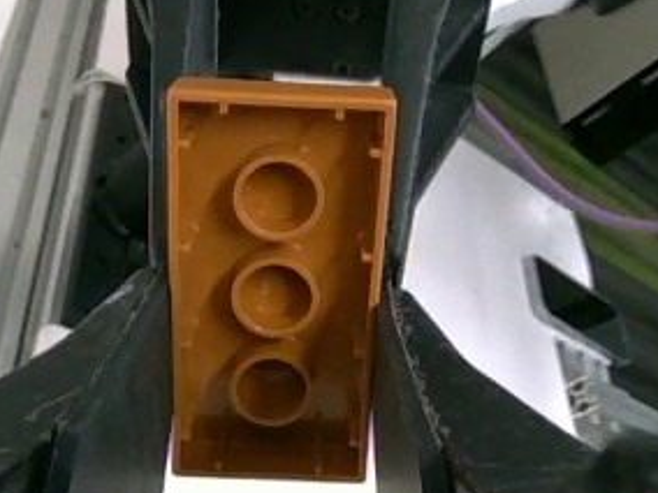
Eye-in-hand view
1. I'm about to grab the orange-brown lego. How wide is it? Use cm. Format: JSON
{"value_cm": 3.1}
2. Along the viewing direction, how far away is the orange-brown lego? Use cm. Format: JSON
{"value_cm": 13.2}
